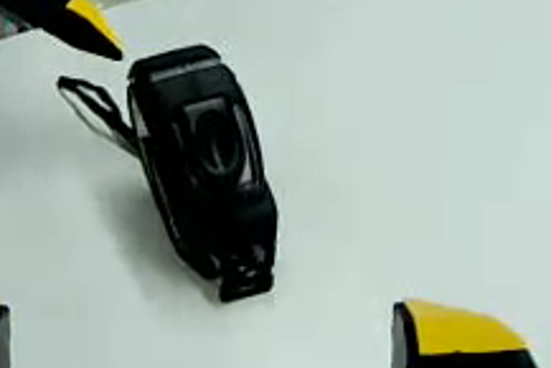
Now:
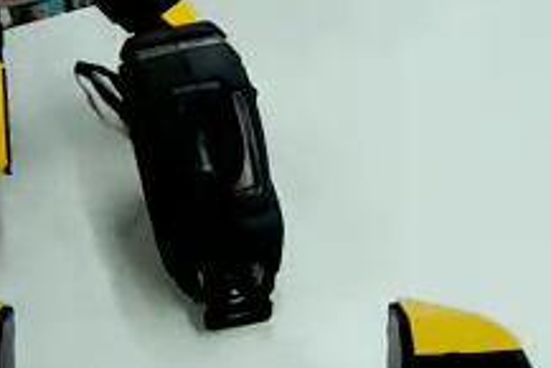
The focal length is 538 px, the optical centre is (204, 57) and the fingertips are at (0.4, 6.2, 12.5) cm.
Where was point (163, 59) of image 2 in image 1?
[174, 80]
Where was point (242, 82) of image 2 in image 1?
[238, 96]
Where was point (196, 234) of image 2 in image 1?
[205, 223]
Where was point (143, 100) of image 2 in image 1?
[159, 115]
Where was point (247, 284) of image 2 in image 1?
[251, 262]
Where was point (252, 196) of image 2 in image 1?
[251, 189]
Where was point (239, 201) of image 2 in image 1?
[242, 194]
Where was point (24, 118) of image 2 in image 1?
[19, 128]
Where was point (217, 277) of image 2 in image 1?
[226, 258]
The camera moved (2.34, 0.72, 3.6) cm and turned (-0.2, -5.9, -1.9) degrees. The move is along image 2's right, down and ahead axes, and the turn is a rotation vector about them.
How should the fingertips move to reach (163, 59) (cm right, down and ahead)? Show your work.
Same point in image 1: (174, 80)
Lens distortion: small
With the camera's turn undone = (174, 80) rotated by (0.2, 5.9, 1.9) degrees = (229, 78)
Disparity in x = 229 - 163 = 66 px
Pixels from centre = 229 - 204 = 25 px
Depth = (focal length · move right - pixels from centre · move ahead) / disparity = (538 · 2.34 - 25 · 3.6) / 66 = (1258.92 - 90) / 66 = 1168.92 / 66 = 17.7 cm
Right of the camera = (x - centre x) · depth / focal length = (163 - 204) · 17.7 / 538 = -1.3 cm
Down from the camera = (y - centre y) · depth / focal length = (59 - 57) · 17.7 / 538 = 0.1 cm
Offset = (right, down, depth) - fingertips = (-1.3, 0.1, 17.7) - (0.4, 6.2, 12.5) = (-1.7, -6.1, 5.2) cm
Between the fingers? no
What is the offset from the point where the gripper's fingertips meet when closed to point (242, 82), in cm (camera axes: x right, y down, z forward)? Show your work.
Same point in image 1: (238, 96)
Lens distortion: small
With the camera's turn undone = (238, 96) rotated by (0.2, 5.9, 1.9) degrees = (293, 97)
Disparity in x = 293 - 242 = 51 px
Pixels from centre = 293 - 204 = 89 px
Depth = (focal length · move right - pixels from centre · move ahead) / disparity = (538 · 2.34 - 89 · 3.6) / 51 = (1258.92 - 320.4) / 51 = 938.52 / 51 = 18.4 cm
Right of the camera = (x - centre x) · depth / focal length = (242 - 204) · 18.4 / 538 = 1.3 cm
Down from the camera = (y - centre y) · depth / focal length = (82 - 57) · 18.4 / 538 = 0.9 cm
Offset = (right, down, depth) - fingertips = (1.3, 0.9, 18.4) - (0.4, 6.2, 12.5) = (0.9, -5.3, 5.9) cm
Between the fingers? no
